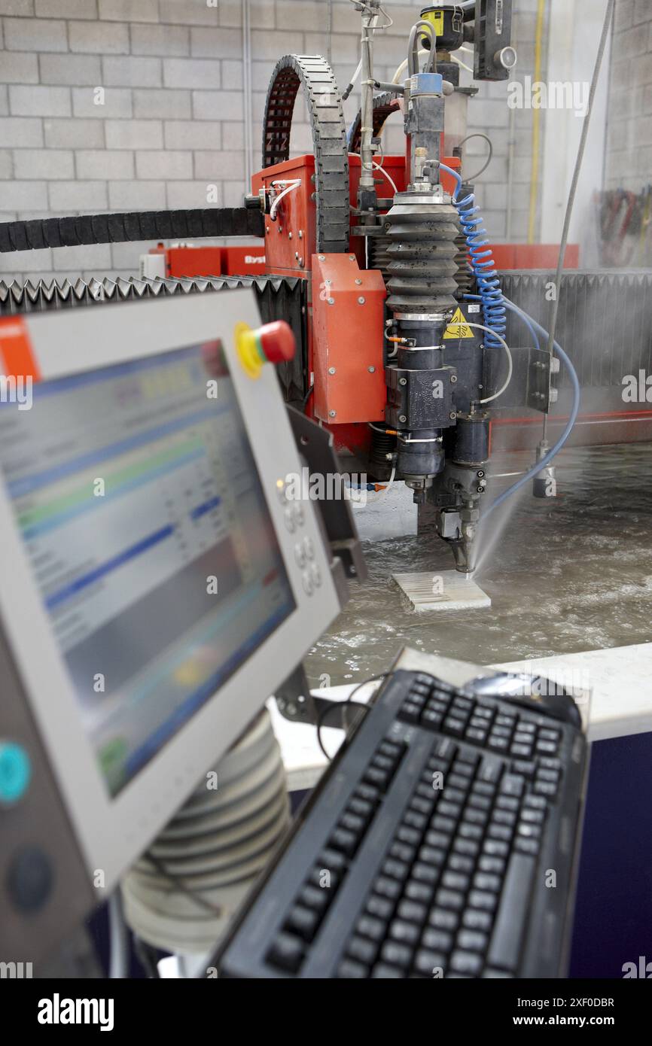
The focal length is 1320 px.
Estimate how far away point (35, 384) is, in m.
0.92
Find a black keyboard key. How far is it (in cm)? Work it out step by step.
Position in the image: (512, 913)
Opposite edges: (501, 968), (523, 853)
Apparent size = √((523 − 501)² + (968 − 853)²) = 117 px
Physical size ≈ 8.8 cm
Distance from the camera = focal length × physical size / apparent size = 1320 × 8.8 / 117 = 99.3 cm
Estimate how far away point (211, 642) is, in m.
1.01
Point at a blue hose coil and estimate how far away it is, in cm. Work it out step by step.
Position in the image: (482, 263)
Opposite edges: (444, 163), (501, 345)
Apparent size = √((501 − 444)² + (345 − 163)²) = 191 px
Physical size ≈ 34.8 cm
Distance from the camera = focal length × physical size / apparent size = 1320 × 34.8 / 191 = 240.5 cm
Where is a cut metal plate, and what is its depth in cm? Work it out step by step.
Position in the image: (442, 591)
Opposite edges: (397, 584), (489, 597)
Apparent size = √((489 − 397)² + (597 − 584)²) = 93 px
Physical size ≈ 18.0 cm
Distance from the camera = focal length × physical size / apparent size = 1320 × 18.0 / 93 = 255.5 cm
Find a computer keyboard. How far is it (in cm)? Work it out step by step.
Position in the image: (428, 845)
Opposite edges: (220, 974), (582, 735)
Apparent size = √((582 − 220)² + (974 − 735)²) = 434 px
Physical size ≈ 33.4 cm
Distance from the camera = focal length × physical size / apparent size = 1320 × 33.4 / 434 = 101.6 cm
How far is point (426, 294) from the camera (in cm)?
226.2
